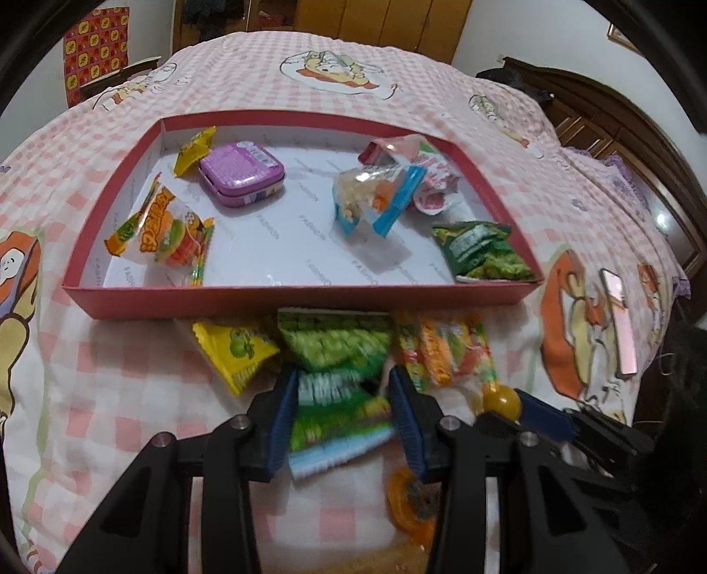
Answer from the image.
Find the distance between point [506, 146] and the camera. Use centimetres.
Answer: Around 46.0 cm.
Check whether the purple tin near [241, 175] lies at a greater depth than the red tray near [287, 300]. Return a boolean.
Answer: True
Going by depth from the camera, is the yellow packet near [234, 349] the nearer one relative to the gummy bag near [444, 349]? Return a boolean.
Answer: True
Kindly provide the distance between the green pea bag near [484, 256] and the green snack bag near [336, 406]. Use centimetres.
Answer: Around 12.5 cm.
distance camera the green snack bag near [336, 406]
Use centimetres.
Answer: Around 10.4 cm.
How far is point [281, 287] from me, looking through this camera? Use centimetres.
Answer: Around 10.0 cm.
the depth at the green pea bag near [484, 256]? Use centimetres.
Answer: Around 15.1 cm.
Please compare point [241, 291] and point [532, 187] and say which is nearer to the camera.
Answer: Point [241, 291].
